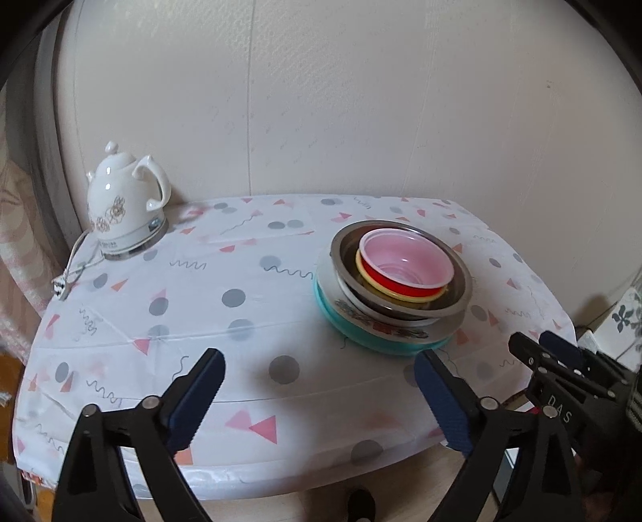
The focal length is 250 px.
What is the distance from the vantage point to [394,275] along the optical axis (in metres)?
0.32

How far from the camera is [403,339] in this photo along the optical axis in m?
0.23

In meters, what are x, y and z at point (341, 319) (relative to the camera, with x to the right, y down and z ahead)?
(0.024, 0.041, 0.256)

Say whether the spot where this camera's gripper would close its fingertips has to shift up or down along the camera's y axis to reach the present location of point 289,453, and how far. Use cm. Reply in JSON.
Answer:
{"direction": "down", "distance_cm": 11.4}

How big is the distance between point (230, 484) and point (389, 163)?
68.3 centimetres

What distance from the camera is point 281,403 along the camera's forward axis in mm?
209

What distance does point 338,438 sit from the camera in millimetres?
187

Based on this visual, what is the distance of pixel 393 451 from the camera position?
0.18 metres

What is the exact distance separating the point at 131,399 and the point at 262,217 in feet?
1.23

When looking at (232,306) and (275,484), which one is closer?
(275,484)

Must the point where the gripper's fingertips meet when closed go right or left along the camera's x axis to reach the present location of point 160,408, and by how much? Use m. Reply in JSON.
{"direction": "left", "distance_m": 0.047}

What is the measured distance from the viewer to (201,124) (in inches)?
14.99

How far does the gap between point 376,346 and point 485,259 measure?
0.35 m

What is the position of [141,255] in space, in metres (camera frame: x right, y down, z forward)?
(-0.299, -0.041, 0.336)

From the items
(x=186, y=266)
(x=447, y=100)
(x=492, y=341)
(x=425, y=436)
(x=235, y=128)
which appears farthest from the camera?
(x=447, y=100)

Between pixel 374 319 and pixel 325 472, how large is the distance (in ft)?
0.53

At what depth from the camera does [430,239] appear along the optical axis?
1.044 feet

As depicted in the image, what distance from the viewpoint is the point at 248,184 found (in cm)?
51.0

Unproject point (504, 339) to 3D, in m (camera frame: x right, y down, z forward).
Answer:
(0.271, 0.087, 0.278)

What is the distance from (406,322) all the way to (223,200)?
44.6 cm

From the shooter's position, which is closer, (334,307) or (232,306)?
(334,307)

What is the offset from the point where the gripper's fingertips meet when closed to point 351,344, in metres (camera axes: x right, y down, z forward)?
(0.036, 0.036, 0.133)

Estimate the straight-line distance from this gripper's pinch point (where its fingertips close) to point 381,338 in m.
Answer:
0.12

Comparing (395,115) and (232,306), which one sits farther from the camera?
(395,115)

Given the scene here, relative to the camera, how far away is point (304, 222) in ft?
1.47

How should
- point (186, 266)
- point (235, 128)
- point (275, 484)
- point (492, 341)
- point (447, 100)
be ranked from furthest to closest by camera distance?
point (447, 100), point (235, 128), point (186, 266), point (492, 341), point (275, 484)

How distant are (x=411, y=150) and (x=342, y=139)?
0.655 feet
